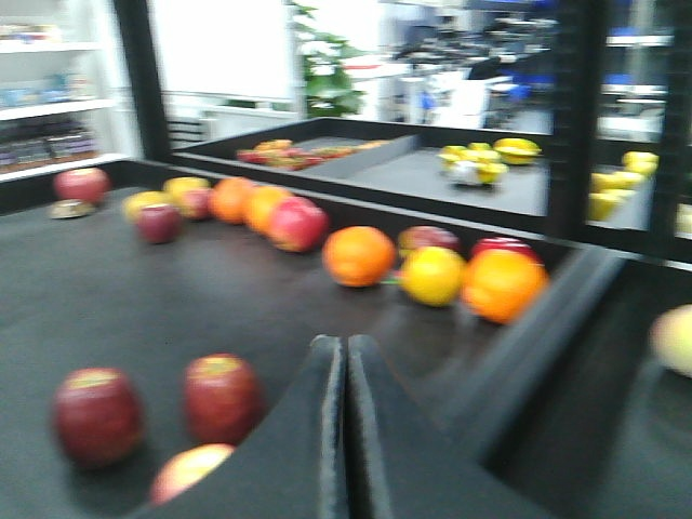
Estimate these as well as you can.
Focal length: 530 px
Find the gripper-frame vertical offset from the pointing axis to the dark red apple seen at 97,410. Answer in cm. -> 21.9 down
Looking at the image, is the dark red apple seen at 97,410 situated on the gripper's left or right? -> left
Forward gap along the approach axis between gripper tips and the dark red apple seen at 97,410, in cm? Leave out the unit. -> 26.8
